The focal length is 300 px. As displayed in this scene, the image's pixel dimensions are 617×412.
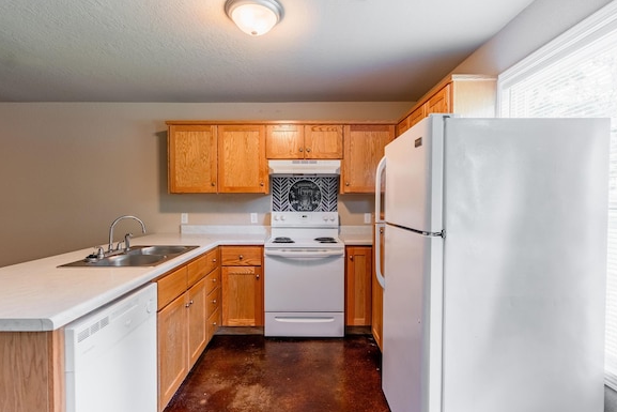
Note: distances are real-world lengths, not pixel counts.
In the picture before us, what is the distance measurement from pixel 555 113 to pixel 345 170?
1742mm

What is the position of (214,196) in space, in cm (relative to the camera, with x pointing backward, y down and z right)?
(-336, -11, -107)

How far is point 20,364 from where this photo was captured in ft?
3.24

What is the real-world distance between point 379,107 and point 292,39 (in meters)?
1.63

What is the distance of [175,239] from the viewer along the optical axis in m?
2.93

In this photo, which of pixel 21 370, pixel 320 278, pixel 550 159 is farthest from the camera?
pixel 320 278

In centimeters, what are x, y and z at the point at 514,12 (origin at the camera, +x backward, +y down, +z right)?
(-176, -111, 119)

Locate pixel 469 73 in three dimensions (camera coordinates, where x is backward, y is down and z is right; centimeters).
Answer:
(-228, -100, 121)

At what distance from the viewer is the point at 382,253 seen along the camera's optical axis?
2375 millimetres

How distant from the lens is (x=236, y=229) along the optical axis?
3367 mm

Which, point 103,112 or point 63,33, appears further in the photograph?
point 103,112

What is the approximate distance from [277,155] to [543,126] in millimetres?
2244

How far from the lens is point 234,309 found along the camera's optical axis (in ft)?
9.26

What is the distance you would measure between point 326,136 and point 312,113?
45cm

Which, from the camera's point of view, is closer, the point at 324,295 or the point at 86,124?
the point at 324,295

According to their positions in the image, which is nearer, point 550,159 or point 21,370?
point 21,370

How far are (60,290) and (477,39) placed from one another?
274cm

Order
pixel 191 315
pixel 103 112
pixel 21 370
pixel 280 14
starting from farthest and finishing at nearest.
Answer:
pixel 103 112, pixel 191 315, pixel 280 14, pixel 21 370

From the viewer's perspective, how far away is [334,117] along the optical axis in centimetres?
337

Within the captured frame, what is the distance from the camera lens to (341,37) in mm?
2009

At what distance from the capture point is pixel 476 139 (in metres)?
1.20

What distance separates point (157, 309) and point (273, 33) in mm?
1830

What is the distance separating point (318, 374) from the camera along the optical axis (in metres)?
2.22
